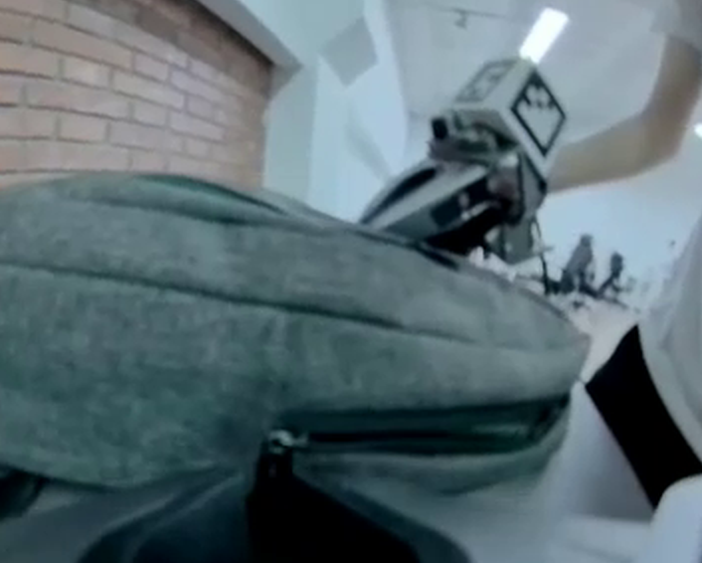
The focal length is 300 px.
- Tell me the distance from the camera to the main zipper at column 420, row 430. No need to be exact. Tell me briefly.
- Depth: 11 centimetres.
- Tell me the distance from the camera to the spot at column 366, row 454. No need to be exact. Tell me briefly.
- Depth: 10 centimetres.
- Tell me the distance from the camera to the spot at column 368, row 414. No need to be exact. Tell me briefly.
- Depth: 10 centimetres.
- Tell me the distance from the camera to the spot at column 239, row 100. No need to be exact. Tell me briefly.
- Depth: 89 centimetres.
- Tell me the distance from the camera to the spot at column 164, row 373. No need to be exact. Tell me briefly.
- Depth: 8 centimetres.
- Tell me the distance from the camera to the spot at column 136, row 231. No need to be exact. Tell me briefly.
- Depth: 8 centimetres.
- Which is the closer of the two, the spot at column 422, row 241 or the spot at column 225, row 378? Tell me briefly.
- Closer: the spot at column 225, row 378
